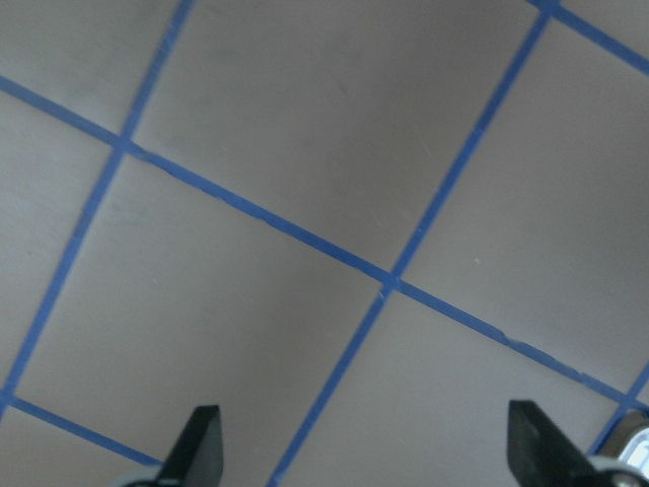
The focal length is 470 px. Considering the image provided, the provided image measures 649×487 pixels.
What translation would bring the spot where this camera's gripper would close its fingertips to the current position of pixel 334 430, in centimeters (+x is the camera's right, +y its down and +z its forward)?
(-0.5, 10.5, 25.2)

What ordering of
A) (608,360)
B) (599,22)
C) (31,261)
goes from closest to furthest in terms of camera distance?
(599,22) → (31,261) → (608,360)

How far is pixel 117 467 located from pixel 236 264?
0.707 feet

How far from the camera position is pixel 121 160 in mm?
364

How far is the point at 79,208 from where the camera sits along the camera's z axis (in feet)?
1.214

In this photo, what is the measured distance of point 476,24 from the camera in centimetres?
35.1

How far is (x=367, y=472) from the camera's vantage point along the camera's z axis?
0.421 metres

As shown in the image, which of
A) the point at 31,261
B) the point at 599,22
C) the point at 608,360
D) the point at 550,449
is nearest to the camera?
the point at 550,449

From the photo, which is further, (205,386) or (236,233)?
(205,386)

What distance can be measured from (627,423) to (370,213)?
29.9 cm

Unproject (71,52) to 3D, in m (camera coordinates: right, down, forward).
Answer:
(-0.189, -0.143, 0.348)

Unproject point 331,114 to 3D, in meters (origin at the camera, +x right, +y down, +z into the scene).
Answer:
(0.004, -0.100, 0.361)

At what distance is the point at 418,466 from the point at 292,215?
25.1 centimetres

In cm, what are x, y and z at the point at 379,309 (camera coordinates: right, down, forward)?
(4.5, 5.4, 39.2)

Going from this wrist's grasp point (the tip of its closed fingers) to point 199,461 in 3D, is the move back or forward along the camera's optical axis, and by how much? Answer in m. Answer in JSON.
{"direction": "back", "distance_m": 0.040}

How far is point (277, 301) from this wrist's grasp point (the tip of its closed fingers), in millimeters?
234

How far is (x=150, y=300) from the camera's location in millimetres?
386

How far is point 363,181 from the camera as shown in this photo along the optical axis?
0.371m

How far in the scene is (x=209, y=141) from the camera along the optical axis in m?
0.363

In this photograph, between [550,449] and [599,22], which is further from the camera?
[599,22]

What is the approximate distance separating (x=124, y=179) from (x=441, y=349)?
293 millimetres

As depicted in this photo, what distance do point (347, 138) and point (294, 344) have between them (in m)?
0.174

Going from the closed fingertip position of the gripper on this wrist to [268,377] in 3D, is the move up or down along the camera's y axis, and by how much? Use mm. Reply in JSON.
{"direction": "down", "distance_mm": 55}

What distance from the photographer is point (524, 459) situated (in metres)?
0.132

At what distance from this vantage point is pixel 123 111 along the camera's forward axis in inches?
14.05

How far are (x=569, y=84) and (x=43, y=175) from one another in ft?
1.354
